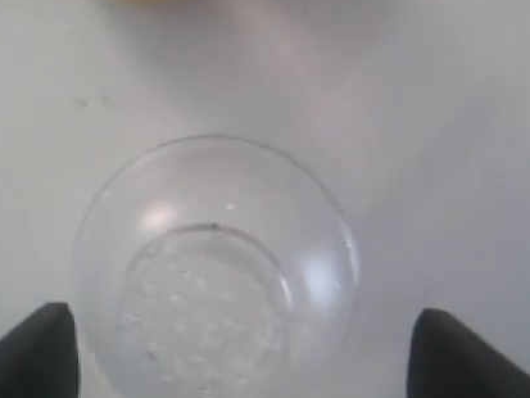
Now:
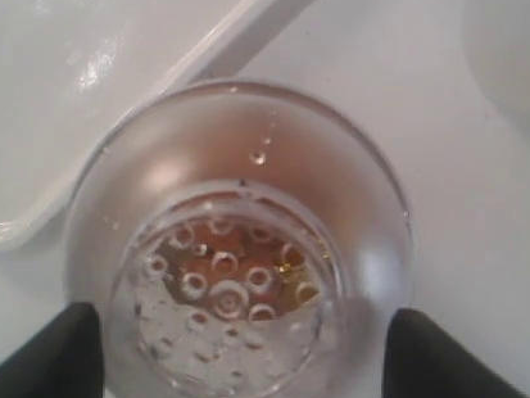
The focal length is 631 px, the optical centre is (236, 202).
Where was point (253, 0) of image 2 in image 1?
out of view
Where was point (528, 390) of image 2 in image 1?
out of view
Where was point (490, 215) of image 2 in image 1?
out of view
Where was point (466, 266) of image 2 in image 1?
out of view
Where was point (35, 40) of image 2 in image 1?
out of view
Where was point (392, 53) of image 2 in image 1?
out of view
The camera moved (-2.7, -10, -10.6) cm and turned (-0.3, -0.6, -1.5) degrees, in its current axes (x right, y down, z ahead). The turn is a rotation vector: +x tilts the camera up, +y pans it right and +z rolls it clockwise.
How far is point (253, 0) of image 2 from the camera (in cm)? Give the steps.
Match in image 1: out of view, so can't triangulate
Estimated depth: about 29.7 cm
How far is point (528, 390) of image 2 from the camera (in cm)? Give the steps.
Match in image 1: out of view, so can't triangulate
Estimated depth: about 31.1 cm
